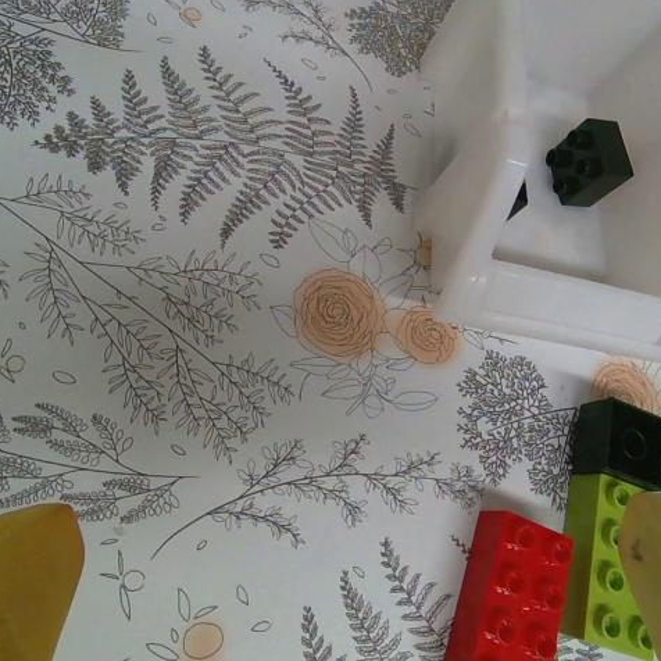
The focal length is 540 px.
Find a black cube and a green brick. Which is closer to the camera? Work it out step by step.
Black cube: at (620, 439), depth ≈ 22.5 cm
Green brick: at (601, 615), depth ≈ 20.2 cm
Depths: 20.2 < 22.5
Closer to the camera: green brick
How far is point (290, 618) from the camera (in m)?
0.188
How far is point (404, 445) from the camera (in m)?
0.220
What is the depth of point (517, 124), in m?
0.184
